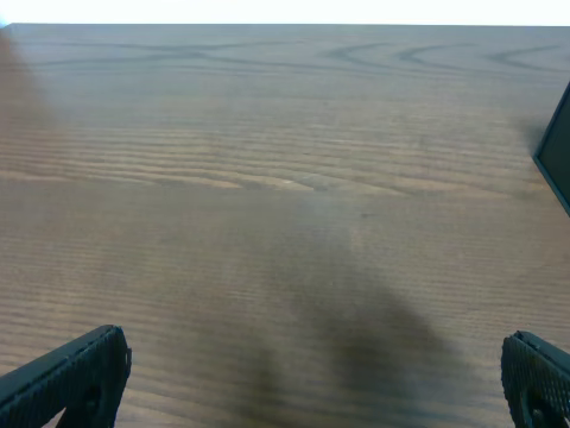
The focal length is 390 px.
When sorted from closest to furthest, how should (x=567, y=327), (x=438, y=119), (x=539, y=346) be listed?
(x=539, y=346) → (x=567, y=327) → (x=438, y=119)

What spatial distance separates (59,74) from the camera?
50.4 cm

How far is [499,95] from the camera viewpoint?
0.394 m

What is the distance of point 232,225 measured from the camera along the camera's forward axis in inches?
11.89

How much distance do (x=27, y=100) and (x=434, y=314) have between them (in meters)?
0.490

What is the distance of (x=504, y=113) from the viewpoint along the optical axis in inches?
14.65

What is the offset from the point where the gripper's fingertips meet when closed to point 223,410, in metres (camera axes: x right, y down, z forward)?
(-0.039, 0.072, 0.114)

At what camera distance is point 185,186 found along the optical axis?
338mm

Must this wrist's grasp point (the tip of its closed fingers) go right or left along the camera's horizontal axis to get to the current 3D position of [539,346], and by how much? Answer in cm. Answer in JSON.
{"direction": "right", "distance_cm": 4.8}

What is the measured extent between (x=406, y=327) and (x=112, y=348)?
0.183 metres

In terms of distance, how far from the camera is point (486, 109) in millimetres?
379

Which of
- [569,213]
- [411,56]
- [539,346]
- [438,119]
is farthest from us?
[411,56]

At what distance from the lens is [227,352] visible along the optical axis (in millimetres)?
232

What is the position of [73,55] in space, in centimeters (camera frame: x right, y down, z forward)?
(-28.5, -21.4, 54.2)

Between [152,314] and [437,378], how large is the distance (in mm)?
178

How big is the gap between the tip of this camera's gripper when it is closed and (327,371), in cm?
13.6

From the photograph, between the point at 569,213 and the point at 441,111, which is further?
the point at 441,111

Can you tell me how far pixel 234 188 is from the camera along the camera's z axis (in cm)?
33.0

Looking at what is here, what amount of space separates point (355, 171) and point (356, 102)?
11.3cm

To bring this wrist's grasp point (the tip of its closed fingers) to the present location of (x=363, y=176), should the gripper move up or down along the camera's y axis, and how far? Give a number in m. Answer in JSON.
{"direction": "up", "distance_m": 0.066}

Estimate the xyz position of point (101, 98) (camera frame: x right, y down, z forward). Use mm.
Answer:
(-208, -132, 456)

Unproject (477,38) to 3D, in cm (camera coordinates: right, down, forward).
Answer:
(25.7, -23.3, 49.0)

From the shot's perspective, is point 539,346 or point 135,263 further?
point 135,263

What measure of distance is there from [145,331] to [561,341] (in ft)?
0.825

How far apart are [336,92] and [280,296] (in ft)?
0.856

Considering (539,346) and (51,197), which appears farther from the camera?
(51,197)

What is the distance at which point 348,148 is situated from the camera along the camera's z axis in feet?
1.166
